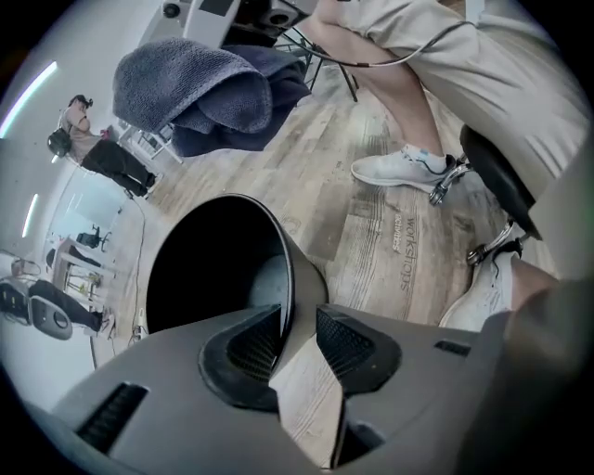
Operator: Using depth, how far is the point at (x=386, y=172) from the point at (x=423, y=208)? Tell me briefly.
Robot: roughly 15cm
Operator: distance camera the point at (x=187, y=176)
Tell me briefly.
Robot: I'd say 89cm.
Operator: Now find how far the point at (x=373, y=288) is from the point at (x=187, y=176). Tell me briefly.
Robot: Straight line: 135cm.
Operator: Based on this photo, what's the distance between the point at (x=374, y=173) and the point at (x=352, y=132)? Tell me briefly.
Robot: My estimate is 34cm.
